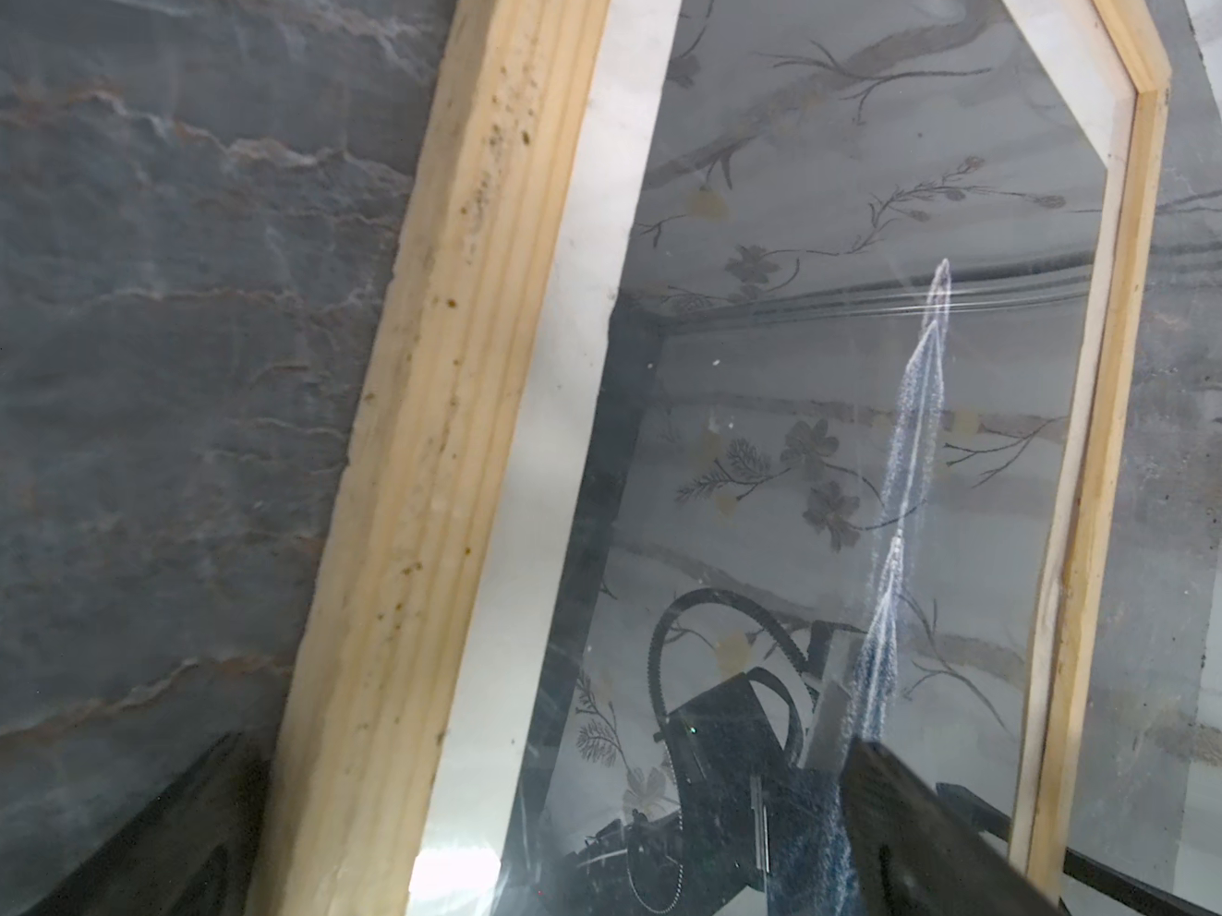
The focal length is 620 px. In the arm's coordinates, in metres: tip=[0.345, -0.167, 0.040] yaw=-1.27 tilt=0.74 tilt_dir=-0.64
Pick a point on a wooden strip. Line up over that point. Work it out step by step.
Wooden strip: pixel (358, 749)
Where the gripper would land: (475, 702)
Gap right in the image: about -0.025 m
Gap up in the image: about 0.006 m, after correcting for the viewing angle (in raw pixels, the point is below the landing spot)
Image right, in the arm's axes = (cos(yaw), sin(yaw)) = (cos(-1.27), sin(-1.27)) = (0.296, -0.955)
Image up, in the arm's axes = (-sin(yaw), cos(yaw)) = (0.955, 0.296)
Move = gap right * image right + gap up * image up = -0.025 * (0.296, -0.955) + 0.006 * (0.955, 0.296) = (-0.002, 0.026) m
Goal = tip + move = (0.345, -0.167) + (-0.002, 0.026) = (0.343, -0.141) m
Length of the move = sqrt((-0.002)^2 + 0.026^2) = 0.026 m
Lined up to begin with (within 0.02 m)? 0.026 >= 0.02, so no
